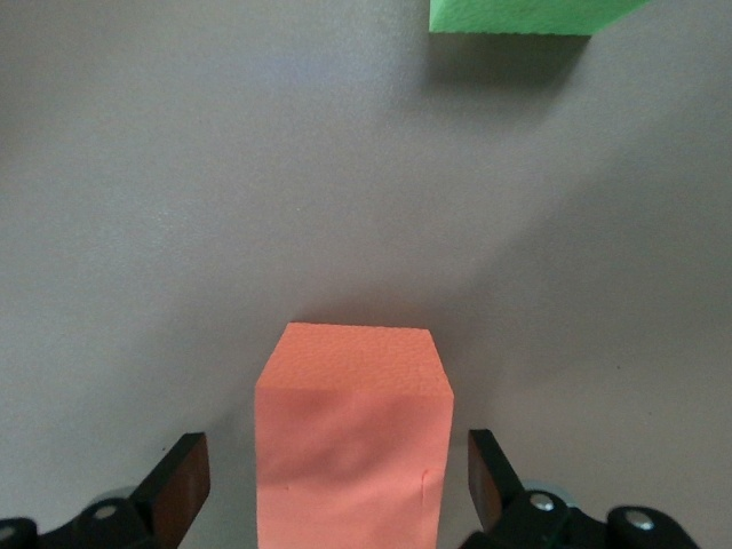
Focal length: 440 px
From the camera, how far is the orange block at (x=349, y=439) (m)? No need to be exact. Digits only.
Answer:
0.12
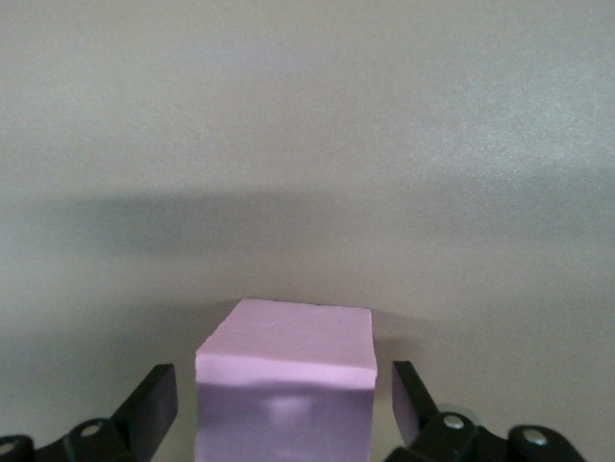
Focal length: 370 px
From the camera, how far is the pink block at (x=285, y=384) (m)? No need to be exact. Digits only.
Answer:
0.12
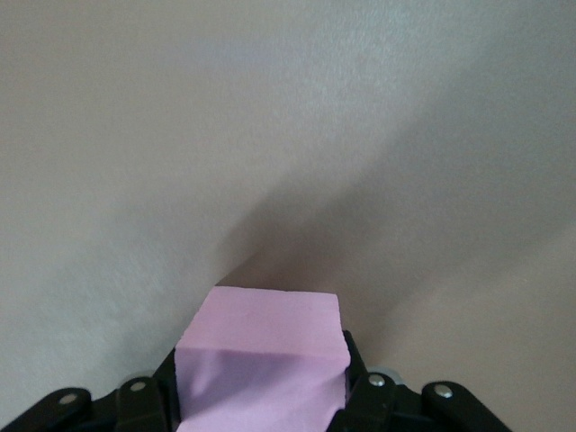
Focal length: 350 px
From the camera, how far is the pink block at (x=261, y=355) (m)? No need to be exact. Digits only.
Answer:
0.12
